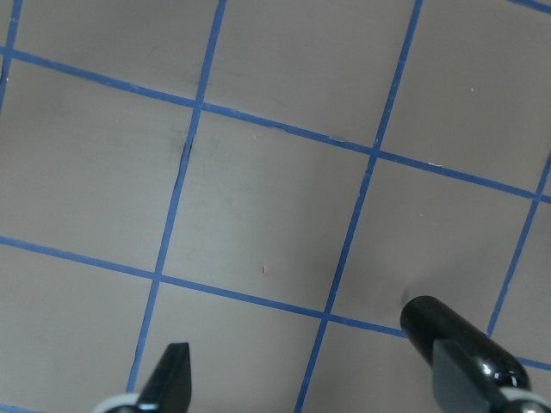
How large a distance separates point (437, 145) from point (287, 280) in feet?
0.901

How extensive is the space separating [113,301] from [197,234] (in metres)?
0.149

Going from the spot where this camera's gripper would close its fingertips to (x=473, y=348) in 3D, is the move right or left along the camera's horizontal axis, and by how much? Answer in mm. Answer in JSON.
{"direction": "right", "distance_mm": 182}

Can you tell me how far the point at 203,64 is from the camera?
0.507 meters

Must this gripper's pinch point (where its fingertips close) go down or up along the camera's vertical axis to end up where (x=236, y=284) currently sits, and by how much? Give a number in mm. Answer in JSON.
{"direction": "down", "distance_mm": 50}

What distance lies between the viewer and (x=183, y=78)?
1.666ft

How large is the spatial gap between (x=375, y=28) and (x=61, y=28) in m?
0.395

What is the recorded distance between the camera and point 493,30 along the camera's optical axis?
1.705 feet

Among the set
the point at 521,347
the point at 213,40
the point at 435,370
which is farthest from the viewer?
the point at 521,347

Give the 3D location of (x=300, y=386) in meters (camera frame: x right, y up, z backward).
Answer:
(0.030, -0.262, -0.577)

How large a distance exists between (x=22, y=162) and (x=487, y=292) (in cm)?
65.8

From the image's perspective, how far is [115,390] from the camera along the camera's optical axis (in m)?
0.563

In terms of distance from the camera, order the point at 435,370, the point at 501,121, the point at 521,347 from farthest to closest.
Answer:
the point at 521,347
the point at 501,121
the point at 435,370

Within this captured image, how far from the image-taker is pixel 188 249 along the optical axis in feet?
1.770

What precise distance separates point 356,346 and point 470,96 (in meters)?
0.378

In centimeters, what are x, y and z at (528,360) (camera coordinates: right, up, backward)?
(37.1, -23.1, -59.0)

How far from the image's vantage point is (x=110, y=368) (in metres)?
0.557

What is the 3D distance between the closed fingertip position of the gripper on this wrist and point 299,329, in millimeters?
420

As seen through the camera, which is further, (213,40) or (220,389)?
(220,389)

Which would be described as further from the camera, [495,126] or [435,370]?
[495,126]

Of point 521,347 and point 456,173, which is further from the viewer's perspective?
point 521,347

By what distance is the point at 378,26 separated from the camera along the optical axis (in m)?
0.511

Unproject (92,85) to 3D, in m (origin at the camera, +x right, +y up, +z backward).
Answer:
(-0.236, 0.152, -0.503)

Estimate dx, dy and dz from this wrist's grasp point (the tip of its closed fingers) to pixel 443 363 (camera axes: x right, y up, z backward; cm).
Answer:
(4.5, 0.4, 2.4)

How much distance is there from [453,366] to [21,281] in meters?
0.573

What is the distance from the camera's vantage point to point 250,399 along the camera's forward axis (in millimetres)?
576

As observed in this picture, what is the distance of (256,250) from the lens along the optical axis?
1.788 ft
